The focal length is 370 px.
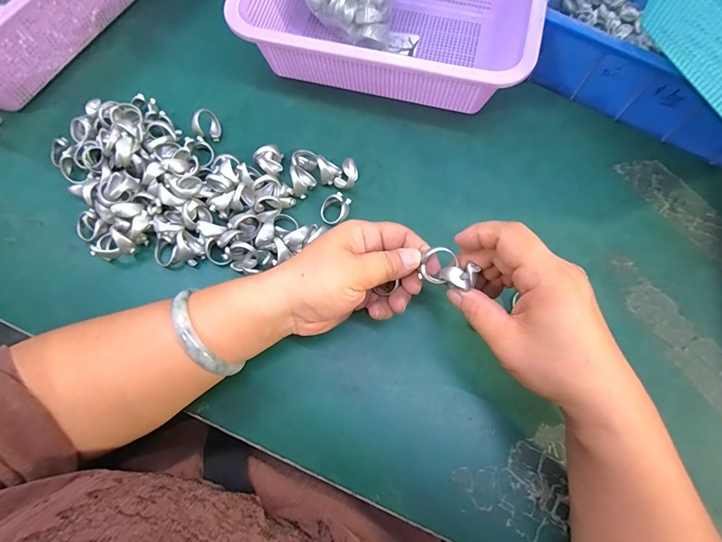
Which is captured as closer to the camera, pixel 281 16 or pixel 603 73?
pixel 603 73

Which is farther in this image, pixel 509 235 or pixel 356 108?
pixel 356 108

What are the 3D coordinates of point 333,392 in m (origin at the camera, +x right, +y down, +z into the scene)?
(-0.021, 0.094, 0.285)

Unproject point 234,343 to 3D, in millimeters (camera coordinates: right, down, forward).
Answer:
(-84, 48, 245)

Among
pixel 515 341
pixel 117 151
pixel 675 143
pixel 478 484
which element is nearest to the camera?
pixel 515 341

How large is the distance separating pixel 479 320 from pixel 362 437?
0.128m

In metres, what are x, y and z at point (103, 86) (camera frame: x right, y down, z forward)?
(-0.256, -0.183, 0.365)

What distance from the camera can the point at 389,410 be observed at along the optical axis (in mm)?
283

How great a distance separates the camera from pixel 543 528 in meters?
0.259

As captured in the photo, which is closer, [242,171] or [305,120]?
[242,171]

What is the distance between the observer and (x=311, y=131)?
0.365 metres

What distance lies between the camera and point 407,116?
37.2 centimetres

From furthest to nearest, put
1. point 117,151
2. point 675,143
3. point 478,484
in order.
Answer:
point 675,143 → point 117,151 → point 478,484

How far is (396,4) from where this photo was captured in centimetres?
40.1

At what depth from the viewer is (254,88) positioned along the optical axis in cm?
37.8

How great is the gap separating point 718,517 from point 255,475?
0.331 meters

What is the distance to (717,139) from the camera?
1.073ft

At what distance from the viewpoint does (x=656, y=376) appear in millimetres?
288

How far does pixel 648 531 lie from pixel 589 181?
277 mm

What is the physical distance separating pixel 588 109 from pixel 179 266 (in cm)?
42.0

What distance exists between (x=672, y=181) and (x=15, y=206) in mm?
604

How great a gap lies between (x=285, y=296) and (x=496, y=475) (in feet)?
0.661

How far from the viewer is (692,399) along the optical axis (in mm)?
283
